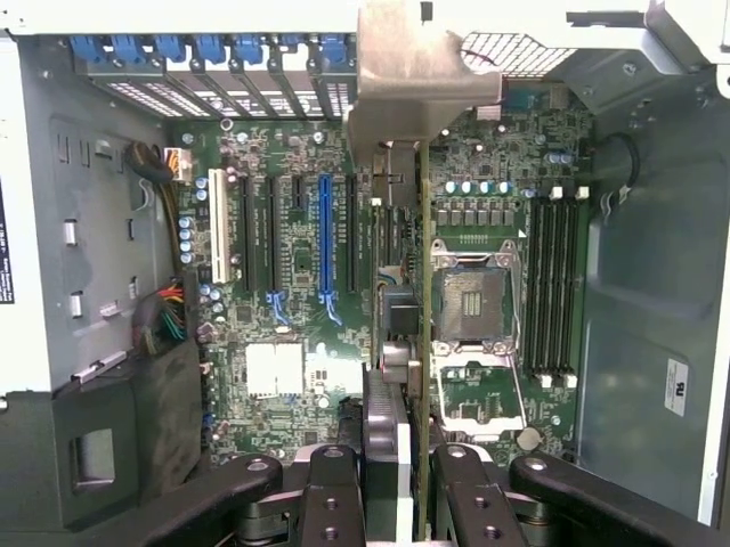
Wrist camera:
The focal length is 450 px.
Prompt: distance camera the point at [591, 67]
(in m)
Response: It's 0.260 m away.

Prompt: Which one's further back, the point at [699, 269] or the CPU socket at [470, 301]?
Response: That would be the CPU socket at [470, 301].

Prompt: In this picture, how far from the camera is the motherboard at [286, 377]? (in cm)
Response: Its depth is about 35.9 cm.

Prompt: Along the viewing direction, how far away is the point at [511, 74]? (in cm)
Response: Its depth is about 29.9 cm.

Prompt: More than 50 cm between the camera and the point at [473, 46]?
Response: no

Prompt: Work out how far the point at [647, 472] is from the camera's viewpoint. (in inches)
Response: Close to 10.8 in.

